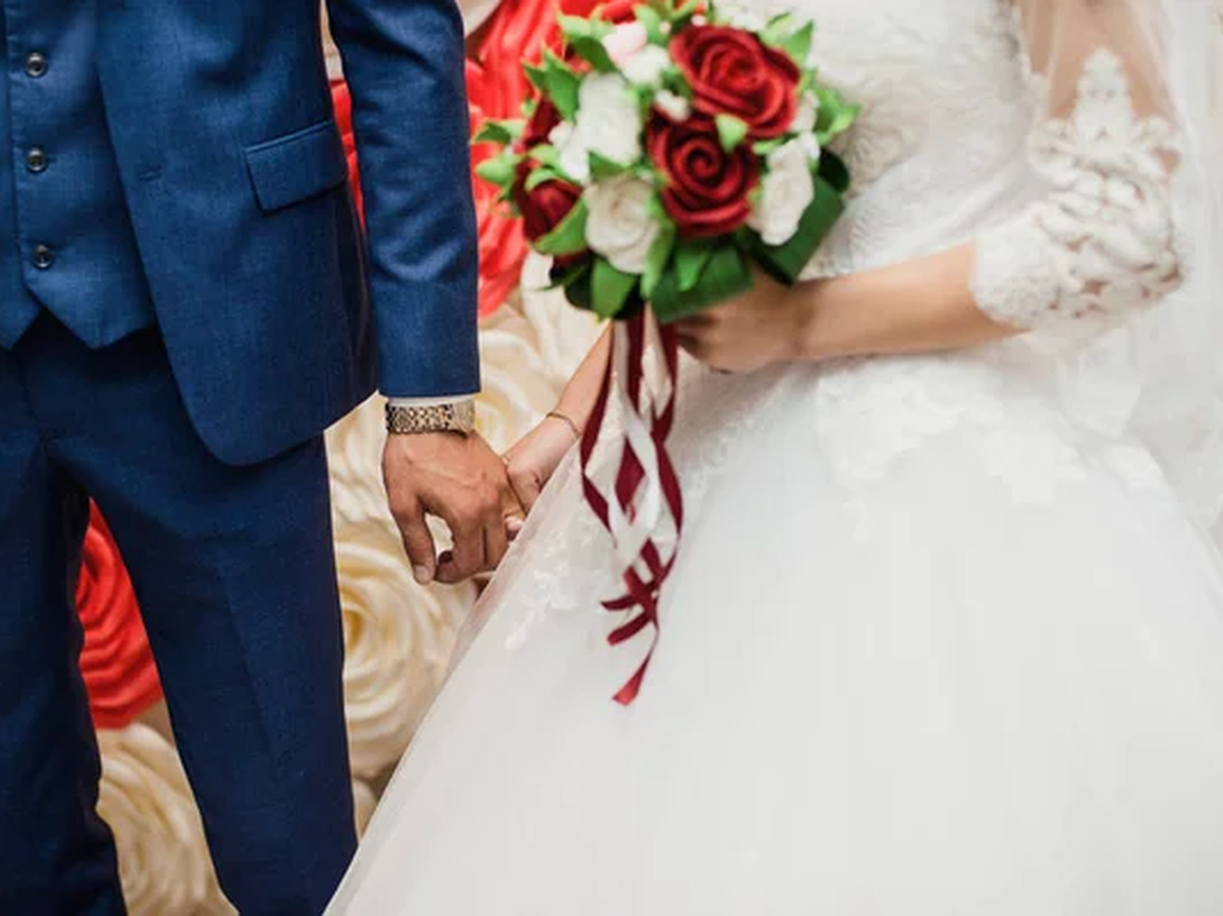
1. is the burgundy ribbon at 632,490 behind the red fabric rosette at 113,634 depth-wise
No
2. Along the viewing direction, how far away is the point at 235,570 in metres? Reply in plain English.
Depth: 1.71 metres.
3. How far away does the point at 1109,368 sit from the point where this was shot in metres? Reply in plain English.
I'd say 1.47 metres.
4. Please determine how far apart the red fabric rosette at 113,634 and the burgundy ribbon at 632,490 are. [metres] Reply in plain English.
roughly 0.98 metres
